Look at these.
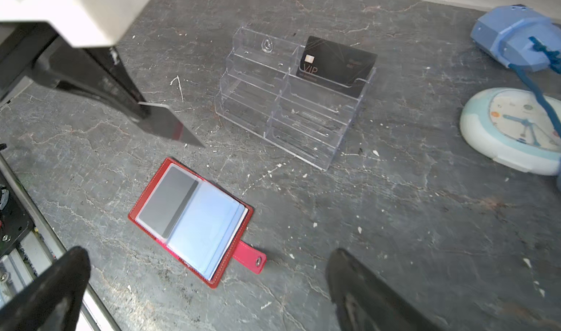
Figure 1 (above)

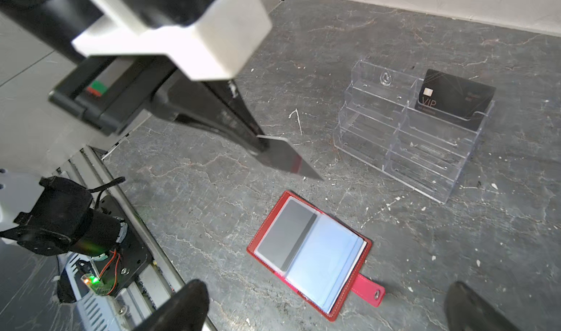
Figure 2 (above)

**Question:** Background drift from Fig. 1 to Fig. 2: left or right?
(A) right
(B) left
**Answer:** (A)

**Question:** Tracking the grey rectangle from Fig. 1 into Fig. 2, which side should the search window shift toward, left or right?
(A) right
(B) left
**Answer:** (A)

